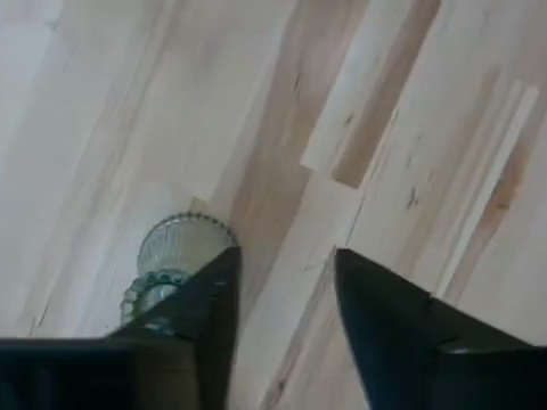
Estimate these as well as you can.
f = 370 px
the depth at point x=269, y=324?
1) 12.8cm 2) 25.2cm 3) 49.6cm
2
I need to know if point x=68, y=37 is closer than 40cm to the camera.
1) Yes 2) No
1
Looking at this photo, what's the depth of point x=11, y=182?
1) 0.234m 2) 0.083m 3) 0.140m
1
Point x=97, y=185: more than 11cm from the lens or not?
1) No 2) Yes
2
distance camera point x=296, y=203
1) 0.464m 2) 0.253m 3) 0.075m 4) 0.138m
2
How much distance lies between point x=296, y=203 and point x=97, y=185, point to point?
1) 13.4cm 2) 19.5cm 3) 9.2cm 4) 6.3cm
1
